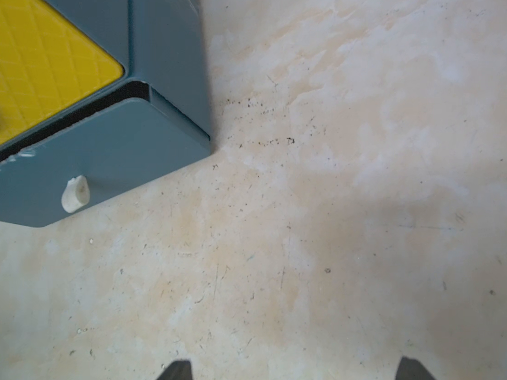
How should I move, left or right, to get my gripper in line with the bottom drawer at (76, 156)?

left

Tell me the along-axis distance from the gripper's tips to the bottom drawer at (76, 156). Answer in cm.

11.9 cm

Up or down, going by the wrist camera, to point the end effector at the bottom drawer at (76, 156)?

up

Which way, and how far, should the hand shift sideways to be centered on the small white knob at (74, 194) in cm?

14.9 cm to the left

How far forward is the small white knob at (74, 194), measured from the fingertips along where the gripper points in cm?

11.7 cm

